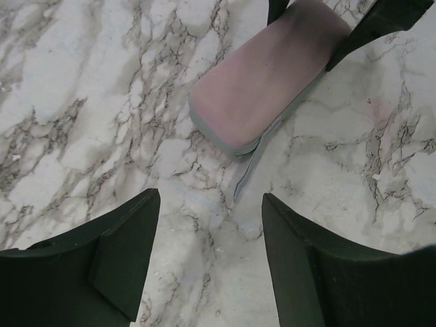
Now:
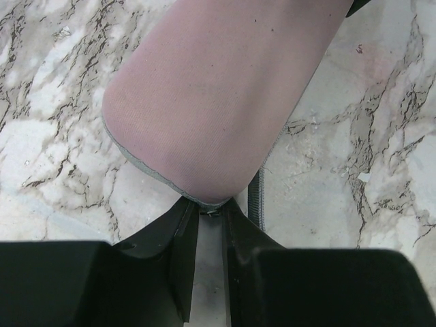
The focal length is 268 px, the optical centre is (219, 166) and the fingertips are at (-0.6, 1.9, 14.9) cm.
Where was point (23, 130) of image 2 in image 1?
[171, 144]
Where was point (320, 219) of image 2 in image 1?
[349, 201]
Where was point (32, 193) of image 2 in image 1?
[176, 179]
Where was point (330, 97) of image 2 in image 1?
[352, 129]
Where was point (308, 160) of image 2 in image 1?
[339, 165]
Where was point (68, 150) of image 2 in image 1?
[196, 156]
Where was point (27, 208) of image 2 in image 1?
[173, 187]
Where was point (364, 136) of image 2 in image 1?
[375, 152]
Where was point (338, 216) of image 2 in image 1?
[361, 200]
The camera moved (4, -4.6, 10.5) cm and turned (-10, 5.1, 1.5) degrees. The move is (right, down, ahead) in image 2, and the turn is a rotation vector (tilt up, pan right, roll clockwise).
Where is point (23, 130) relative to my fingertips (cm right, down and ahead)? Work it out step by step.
Same point in image 1: (171, 144)
Lens distortion: small
Without the rotation = (171, 144) rotated by (10, -5.1, -1.5) degrees = (143, 96)
Shift in x = 143 - 23 = 120 px
Pixels from centre = 143 - 219 = -76 px
Depth = (focal length * move right - pixels from centre * move ahead) / shift = (268 * 4 - (-76) * 10.5) / 120 = (1072 - (-798)) / 120 = 1870 / 120 = 15.6 cm
Right of the camera ~ -11.6 cm
Down from the camera ~ -2.1 cm
Offset = (right, down, depth) - fingertips = (-11.6, -2.1, 15.6) - (-0.6, 1.9, 14.9) = (-11.0, -4.0, 0.7) cm
Between the fingers? no
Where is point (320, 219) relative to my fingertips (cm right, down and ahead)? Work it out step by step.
Same point in image 1: (349, 201)
Lens distortion: small
Without the rotation = (349, 201) rotated by (10, -5.1, -1.5) degrees = (320, 151)
Shift in y = 151 - 219 = -68 px
Pixels from centre = 151 - 166 = -15 px
Depth = (focal length * move down - pixels from centre * move ahead) / shift = (268 * (-4.6) - (-15) * 10.5) / (-68) = (-1232.8 - (-157.5)) / (-68) = -1075.3 / (-68) = 15.8 cm
Right of the camera = (x - centre x) * depth / focal length = (320 - 219) * 15.8 / 268 = 6.0 cm
Down from the camera = (y - centre y) * depth / focal length = (219 - 166) * 15.8 / 268 = 3.1 cm
Offset = (right, down, depth) - fingertips = (6.0, 3.1, 15.8) - (-0.6, 1.9, 14.9) = (6.6, 1.2, 0.9) cm
Between the fingers? no
